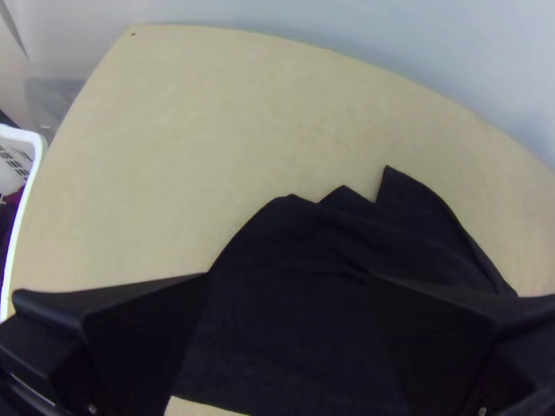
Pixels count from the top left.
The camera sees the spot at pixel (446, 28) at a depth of 10 in.
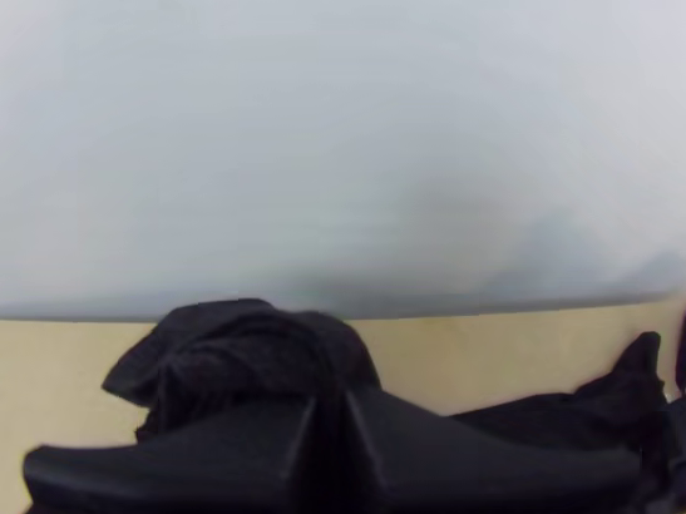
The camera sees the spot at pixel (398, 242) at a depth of 15 in.
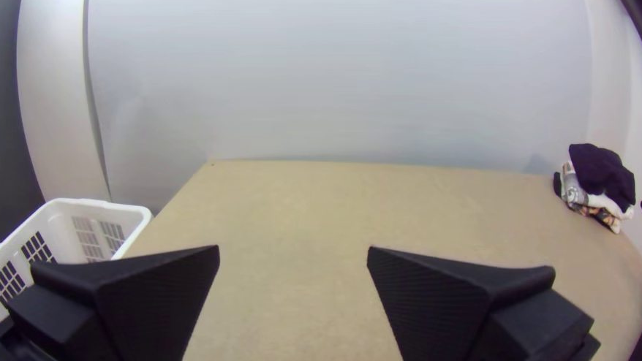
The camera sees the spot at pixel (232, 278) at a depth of 10 in.
